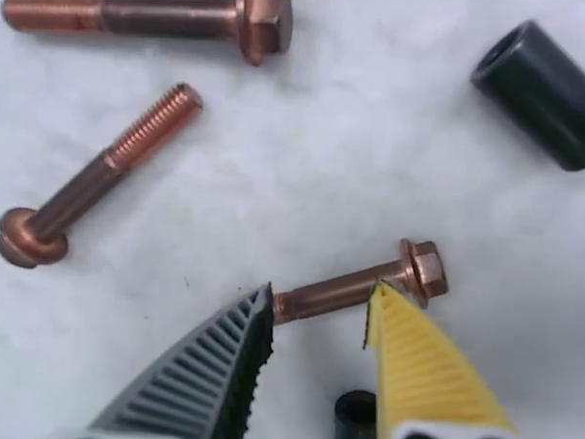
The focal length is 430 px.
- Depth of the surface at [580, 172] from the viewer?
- approximately 0.110m
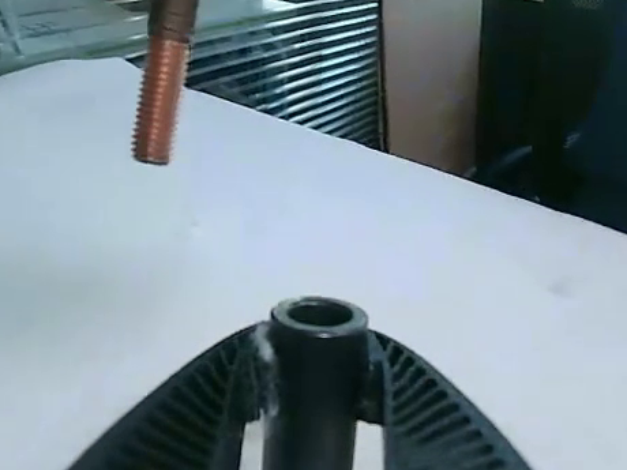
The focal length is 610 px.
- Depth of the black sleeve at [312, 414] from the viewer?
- approximately 0.119m
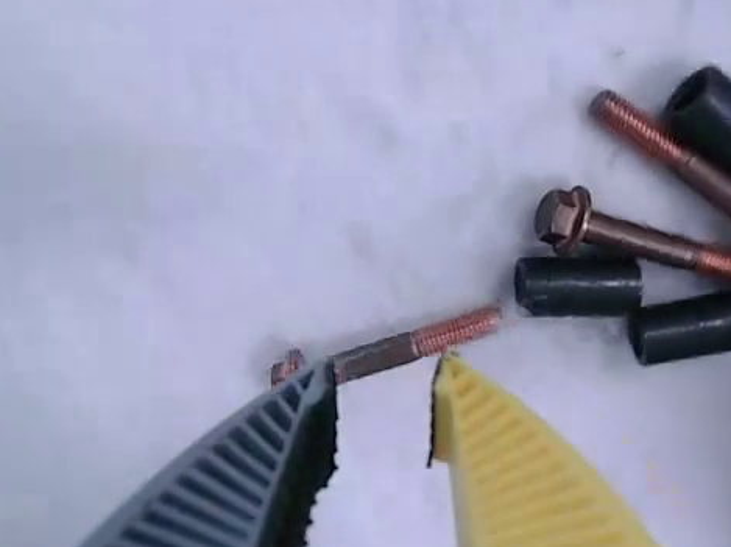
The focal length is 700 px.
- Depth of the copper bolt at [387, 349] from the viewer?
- approximately 0.216m
